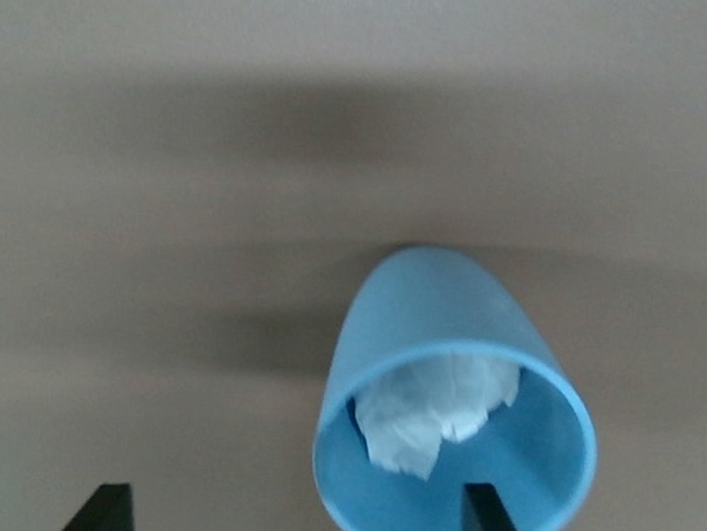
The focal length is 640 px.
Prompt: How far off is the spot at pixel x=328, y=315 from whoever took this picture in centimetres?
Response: Somewhere near 27.7 cm.

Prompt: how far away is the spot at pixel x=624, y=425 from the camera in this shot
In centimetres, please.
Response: The spot at pixel x=624, y=425 sits about 29.7 cm away.

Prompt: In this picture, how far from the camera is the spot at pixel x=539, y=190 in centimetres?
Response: Its depth is about 25.5 cm.

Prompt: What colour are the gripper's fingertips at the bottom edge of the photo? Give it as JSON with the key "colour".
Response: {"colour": "black"}

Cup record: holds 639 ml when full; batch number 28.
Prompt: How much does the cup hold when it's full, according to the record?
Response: 639 ml

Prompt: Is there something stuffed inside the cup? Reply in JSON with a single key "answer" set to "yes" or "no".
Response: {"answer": "yes"}

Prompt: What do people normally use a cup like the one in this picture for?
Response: Holding drinks

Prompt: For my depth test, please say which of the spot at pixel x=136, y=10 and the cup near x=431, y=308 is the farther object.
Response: The spot at pixel x=136, y=10 is deeper.

